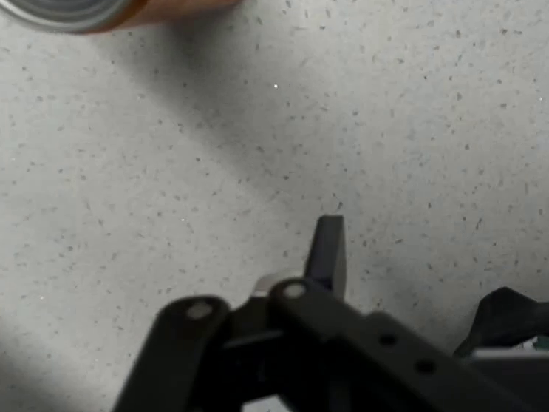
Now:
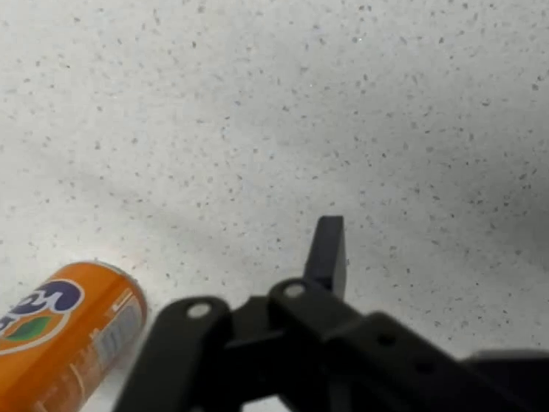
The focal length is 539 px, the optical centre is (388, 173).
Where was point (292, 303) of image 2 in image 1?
on the gripper
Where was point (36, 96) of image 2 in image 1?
out of view
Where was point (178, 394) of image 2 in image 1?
on the gripper
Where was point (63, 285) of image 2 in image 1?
out of view
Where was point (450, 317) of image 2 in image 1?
out of view
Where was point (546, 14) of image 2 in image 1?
out of view
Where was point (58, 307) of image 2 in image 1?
out of view
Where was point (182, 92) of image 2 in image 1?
out of view
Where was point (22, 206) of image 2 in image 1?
out of view
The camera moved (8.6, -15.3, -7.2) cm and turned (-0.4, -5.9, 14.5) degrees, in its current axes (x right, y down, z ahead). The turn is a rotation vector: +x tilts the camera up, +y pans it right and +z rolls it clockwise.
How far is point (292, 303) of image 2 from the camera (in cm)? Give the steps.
Match in image 1: it moves with the camera, so can't triangulate
Depth ~ 10.7 cm
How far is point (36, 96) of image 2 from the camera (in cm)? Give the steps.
Match in image 1: out of view, so can't triangulate
Depth ~ 26.8 cm
